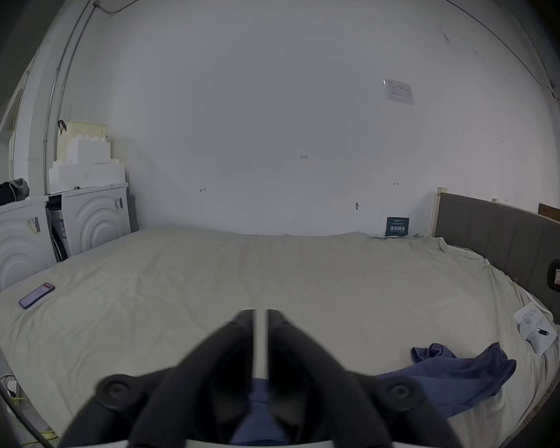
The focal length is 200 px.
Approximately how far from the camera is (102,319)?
1.035 ft

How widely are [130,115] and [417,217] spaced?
2.285 m

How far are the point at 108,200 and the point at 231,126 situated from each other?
3.109 feet

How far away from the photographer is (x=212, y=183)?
3.925 ft

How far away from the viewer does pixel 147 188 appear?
4.035 feet

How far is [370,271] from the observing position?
0.669 meters

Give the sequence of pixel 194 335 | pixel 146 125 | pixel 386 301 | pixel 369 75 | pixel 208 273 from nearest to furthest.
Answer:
pixel 194 335, pixel 386 301, pixel 208 273, pixel 369 75, pixel 146 125

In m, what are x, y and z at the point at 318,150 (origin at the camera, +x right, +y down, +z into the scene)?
(0.237, -0.439, 1.111)

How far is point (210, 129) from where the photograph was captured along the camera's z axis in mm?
1116

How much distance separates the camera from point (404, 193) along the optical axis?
112.4 cm

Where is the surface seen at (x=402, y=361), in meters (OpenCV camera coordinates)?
(0.256, 0.274, 0.284)

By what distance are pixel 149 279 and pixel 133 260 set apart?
0.215 meters

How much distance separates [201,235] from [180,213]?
345 mm

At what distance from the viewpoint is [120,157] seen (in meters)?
1.187

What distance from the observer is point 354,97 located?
101.6 cm

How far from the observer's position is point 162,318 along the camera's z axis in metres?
0.383

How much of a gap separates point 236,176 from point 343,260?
80.6cm

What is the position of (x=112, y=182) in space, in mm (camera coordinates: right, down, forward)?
(-1162, -303, 1012)

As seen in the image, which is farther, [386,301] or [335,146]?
[335,146]

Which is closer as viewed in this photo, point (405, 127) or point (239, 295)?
point (239, 295)

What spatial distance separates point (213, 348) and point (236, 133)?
124.2 cm

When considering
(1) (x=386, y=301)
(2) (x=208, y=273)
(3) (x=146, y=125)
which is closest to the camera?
(1) (x=386, y=301)

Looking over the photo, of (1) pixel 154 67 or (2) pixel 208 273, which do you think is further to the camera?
(1) pixel 154 67
